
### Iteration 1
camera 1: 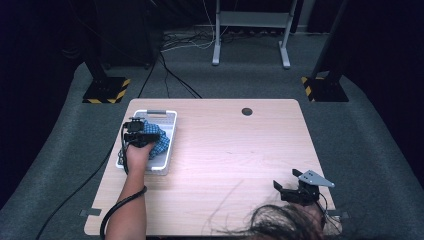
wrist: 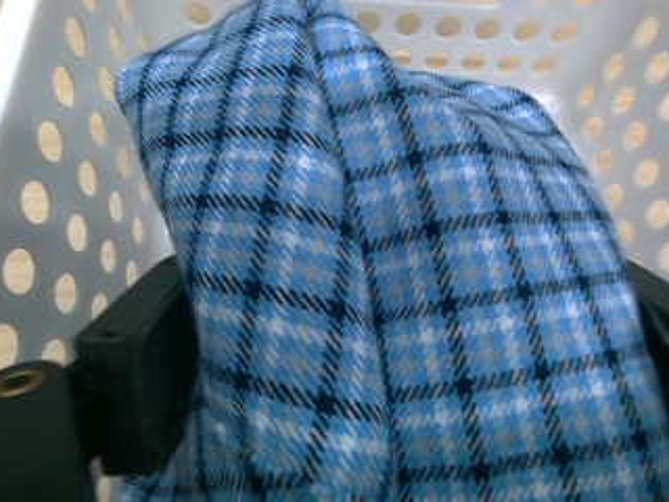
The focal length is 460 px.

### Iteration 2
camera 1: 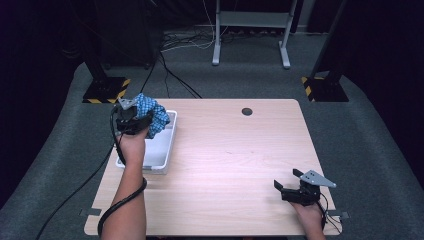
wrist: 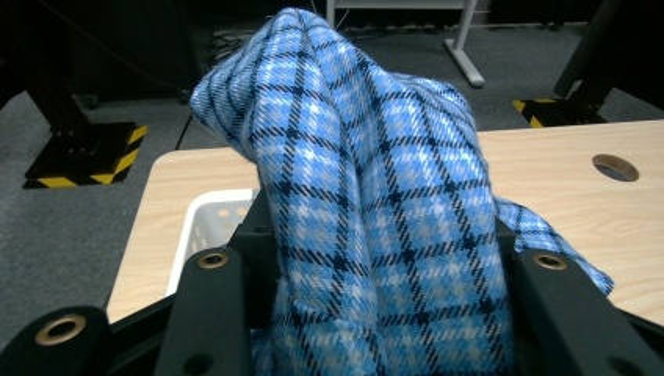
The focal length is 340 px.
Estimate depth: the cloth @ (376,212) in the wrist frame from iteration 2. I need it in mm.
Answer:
65
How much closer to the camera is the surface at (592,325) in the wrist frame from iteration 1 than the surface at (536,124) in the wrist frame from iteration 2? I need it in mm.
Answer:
1436
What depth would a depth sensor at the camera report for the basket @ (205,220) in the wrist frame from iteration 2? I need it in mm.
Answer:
264
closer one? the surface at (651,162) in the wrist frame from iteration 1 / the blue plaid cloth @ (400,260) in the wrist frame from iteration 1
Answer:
blue plaid cloth @ (400,260) in the wrist frame from iteration 1
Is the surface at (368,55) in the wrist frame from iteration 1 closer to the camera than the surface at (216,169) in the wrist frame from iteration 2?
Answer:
Yes
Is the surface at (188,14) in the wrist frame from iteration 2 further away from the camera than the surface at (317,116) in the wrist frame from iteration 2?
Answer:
Yes
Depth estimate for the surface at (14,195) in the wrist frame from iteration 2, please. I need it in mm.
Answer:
1162
